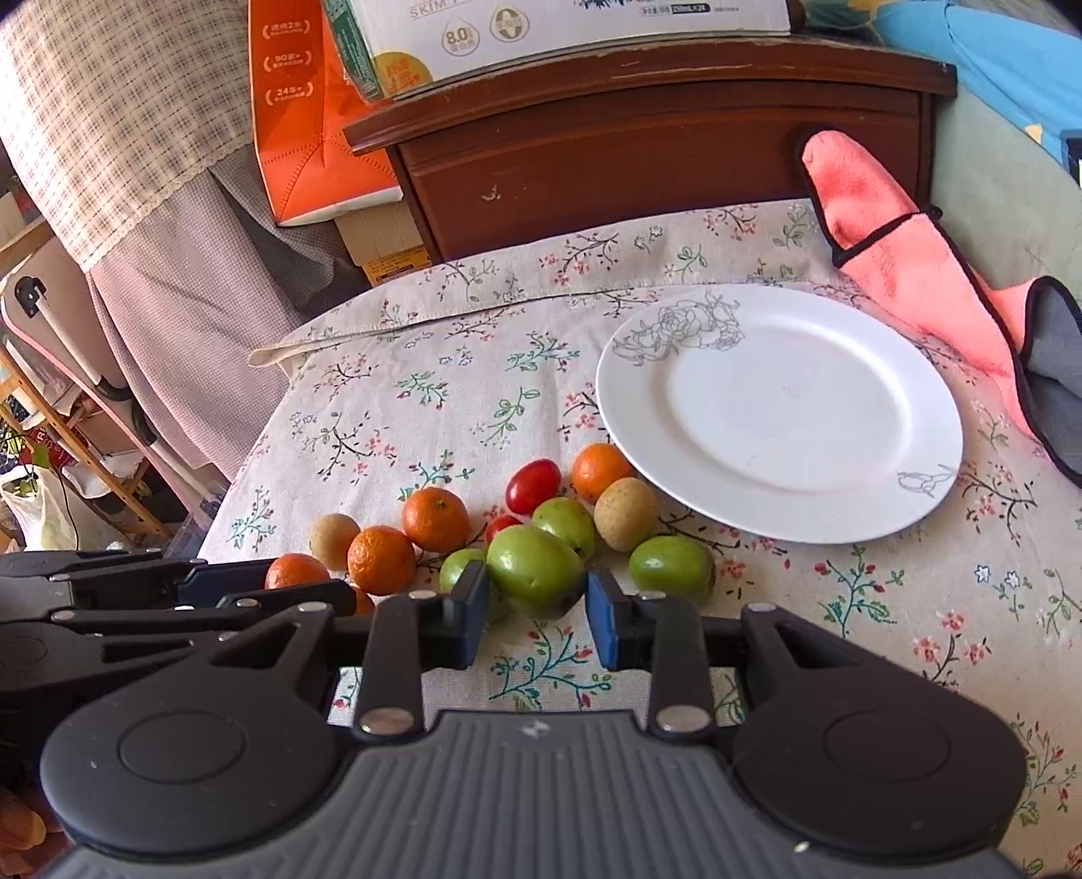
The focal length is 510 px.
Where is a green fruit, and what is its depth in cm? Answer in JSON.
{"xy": [561, 517], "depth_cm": 20.7}
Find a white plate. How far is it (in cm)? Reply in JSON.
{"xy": [779, 410], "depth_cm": 23.9}
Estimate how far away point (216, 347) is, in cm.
51.7
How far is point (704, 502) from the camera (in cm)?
19.5
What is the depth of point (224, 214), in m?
0.430
